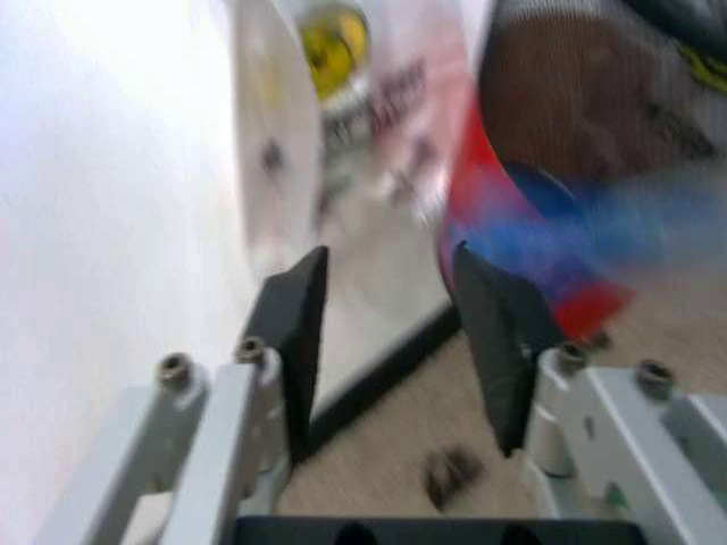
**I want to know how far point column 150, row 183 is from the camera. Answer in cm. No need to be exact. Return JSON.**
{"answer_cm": 36}

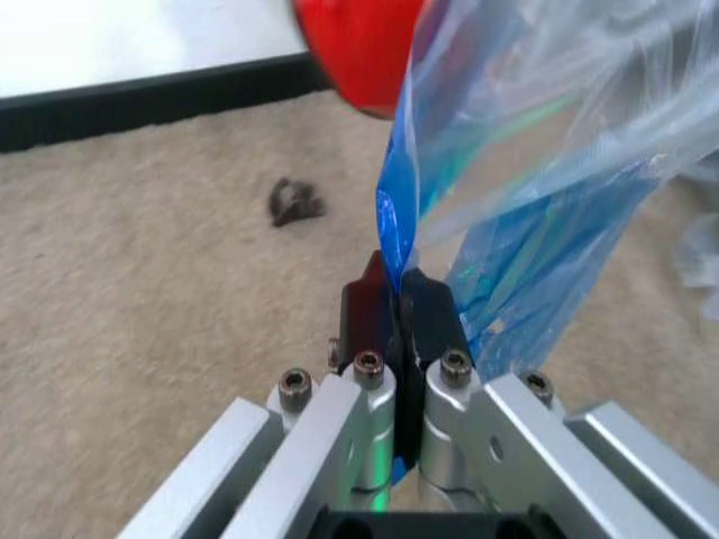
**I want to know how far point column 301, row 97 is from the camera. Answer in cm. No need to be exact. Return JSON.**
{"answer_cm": 53}

